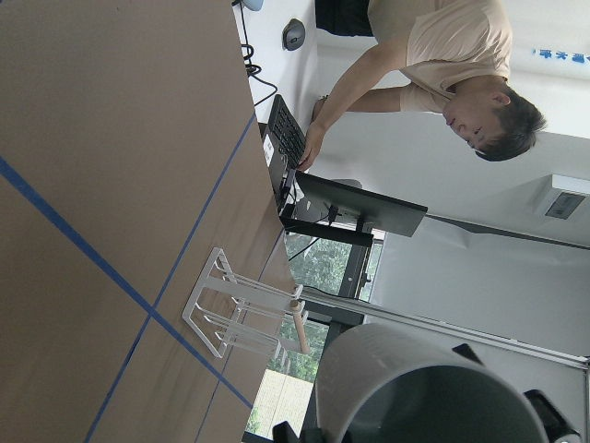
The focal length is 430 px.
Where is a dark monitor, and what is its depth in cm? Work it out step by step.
Position in the image: (390, 214)
Edges: (302, 190), (419, 223)
Apparent span = √((419 - 302)² + (223 - 190)²) = 122 px
Real span ≈ 31.2 cm
Distance from the camera = focal length · real span / apparent span = 430 · 31.2 / 122 = 110.0 cm
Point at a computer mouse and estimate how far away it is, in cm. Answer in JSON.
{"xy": [293, 32], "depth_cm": 112.5}
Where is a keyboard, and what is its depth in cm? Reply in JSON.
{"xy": [283, 125], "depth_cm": 122.8}
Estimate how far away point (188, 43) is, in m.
0.527
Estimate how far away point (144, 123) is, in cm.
47.9
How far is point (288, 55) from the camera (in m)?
1.185
